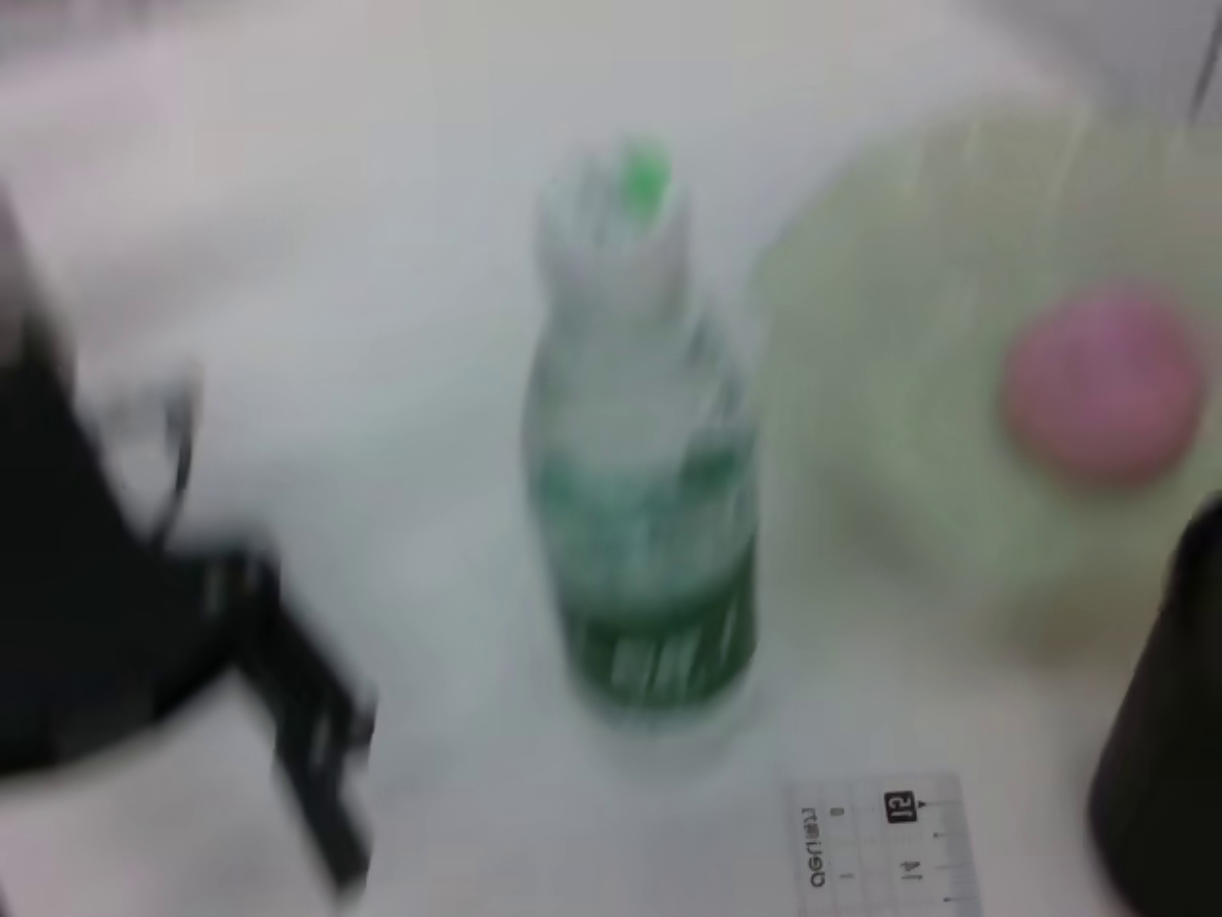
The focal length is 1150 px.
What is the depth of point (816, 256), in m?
0.458
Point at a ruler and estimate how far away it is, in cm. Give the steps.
Location: (881, 845)
Endpoints: (795, 854), (968, 844)
Span in the image = sqrt((968 - 795)**2 + (854 - 844)**2) = 173 px
Physical span ~ 5.1 cm
Distance = focal length * physical span / span in the image = 1150 * 5.1 / 173 = 33.9 cm
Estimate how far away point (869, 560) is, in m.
0.420
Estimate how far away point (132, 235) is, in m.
0.612
